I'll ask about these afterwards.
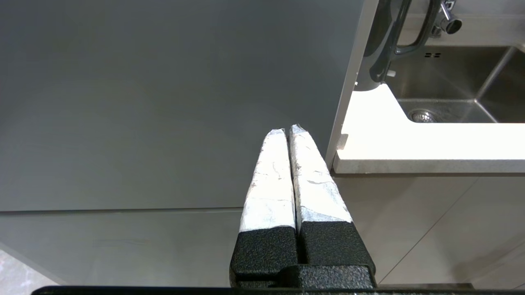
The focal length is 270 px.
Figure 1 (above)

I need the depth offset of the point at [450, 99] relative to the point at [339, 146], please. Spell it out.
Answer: Fifty centimetres.
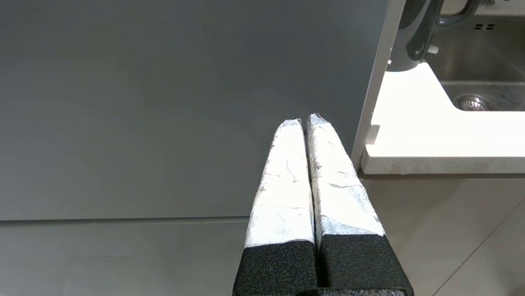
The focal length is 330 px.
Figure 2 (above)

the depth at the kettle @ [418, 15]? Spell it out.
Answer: Fifty-five centimetres.
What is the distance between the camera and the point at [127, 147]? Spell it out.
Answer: Thirty-six centimetres.
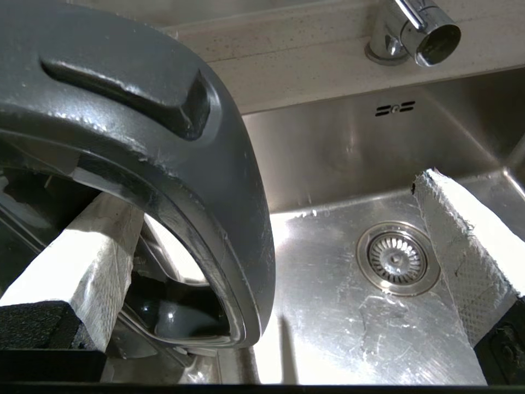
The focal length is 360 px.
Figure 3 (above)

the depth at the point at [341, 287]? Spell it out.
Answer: Fifty centimetres.
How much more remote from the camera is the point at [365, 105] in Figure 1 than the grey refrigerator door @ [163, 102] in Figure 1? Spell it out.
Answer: Thirty centimetres.
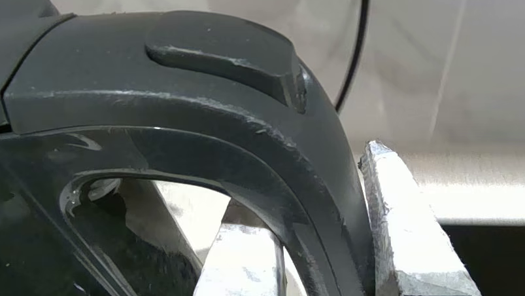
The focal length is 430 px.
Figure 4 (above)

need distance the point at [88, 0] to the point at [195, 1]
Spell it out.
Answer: Nine centimetres.
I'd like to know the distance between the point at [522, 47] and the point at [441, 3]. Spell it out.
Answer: Nine centimetres.
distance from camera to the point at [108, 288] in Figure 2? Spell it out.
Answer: Sixty-five centimetres.
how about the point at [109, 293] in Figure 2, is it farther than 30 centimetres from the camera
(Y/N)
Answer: Y.
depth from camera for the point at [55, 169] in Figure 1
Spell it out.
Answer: Thirty-eight centimetres.
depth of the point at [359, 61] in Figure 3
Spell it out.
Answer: Forty-three centimetres.
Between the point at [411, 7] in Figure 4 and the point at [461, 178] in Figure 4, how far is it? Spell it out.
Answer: Twenty centimetres.
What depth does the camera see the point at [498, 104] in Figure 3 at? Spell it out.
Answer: Forty-eight centimetres.
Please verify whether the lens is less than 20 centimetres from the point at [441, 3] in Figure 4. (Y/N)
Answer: N.
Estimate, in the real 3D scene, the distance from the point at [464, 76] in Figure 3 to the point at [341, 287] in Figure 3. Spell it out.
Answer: Thirty-one centimetres.
